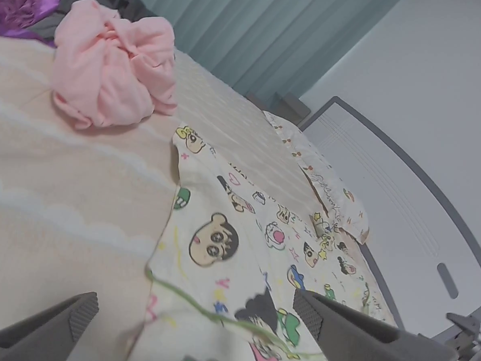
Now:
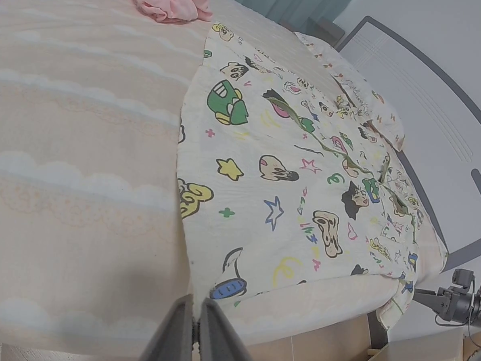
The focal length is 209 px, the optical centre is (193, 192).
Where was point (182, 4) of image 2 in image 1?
[125, 101]
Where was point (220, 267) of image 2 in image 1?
out of view
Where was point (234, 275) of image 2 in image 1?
out of view
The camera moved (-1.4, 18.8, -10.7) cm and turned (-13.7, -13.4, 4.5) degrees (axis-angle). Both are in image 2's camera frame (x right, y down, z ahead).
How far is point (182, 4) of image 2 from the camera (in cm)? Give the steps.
In image 1: (125, 101)
Lens distortion: too large to triangulate
Estimated depth ~ 27.4 cm
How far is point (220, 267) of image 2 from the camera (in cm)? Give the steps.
In image 1: out of view, so can't triangulate
Estimated depth ~ 11.3 cm
